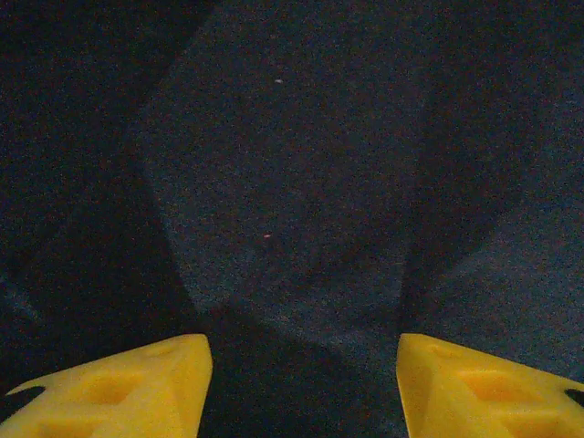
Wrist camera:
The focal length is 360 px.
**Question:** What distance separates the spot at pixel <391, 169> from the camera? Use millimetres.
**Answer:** Roughly 93 mm

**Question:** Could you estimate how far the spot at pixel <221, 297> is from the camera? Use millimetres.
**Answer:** Roughly 102 mm

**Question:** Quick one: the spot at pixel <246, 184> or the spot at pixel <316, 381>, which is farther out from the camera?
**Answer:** The spot at pixel <316, 381>

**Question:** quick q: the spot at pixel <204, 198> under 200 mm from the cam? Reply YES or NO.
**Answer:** YES

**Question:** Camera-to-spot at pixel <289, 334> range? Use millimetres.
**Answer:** Roughly 107 mm

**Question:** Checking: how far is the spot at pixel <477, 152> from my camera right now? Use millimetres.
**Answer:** Roughly 94 mm

